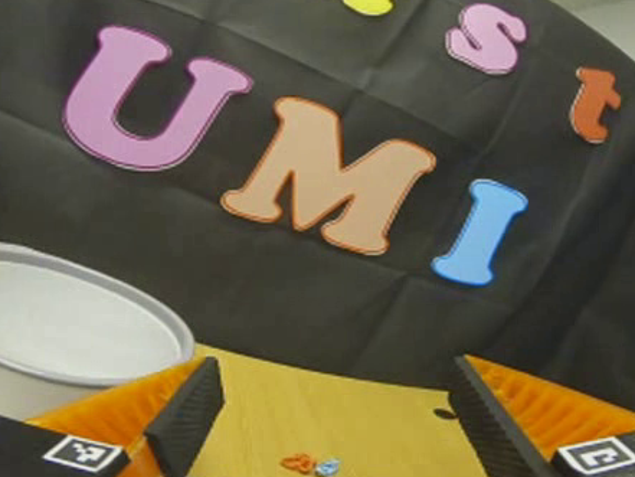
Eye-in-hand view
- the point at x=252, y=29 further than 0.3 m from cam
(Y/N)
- Y
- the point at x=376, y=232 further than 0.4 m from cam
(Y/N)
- Y
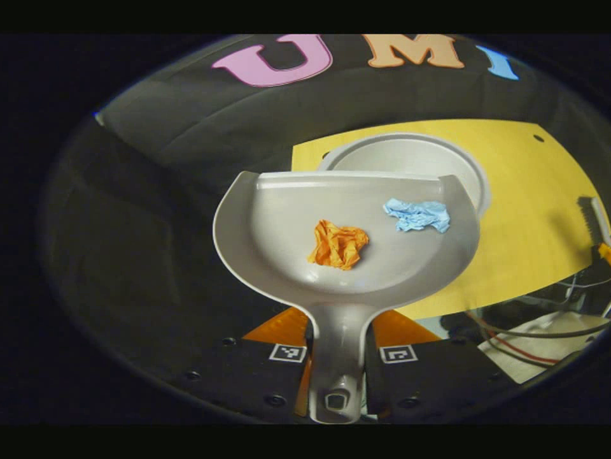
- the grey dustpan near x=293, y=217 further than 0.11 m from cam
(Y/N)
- Y
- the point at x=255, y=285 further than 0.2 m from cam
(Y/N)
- N
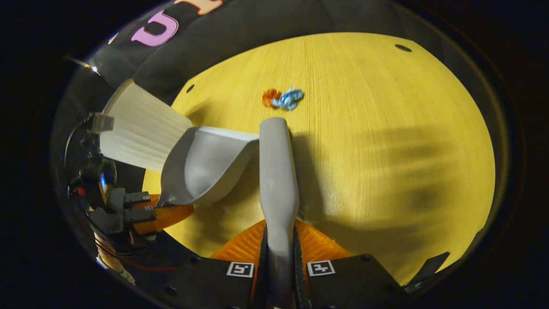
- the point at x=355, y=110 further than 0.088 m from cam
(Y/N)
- Y
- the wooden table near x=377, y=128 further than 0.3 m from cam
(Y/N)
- N
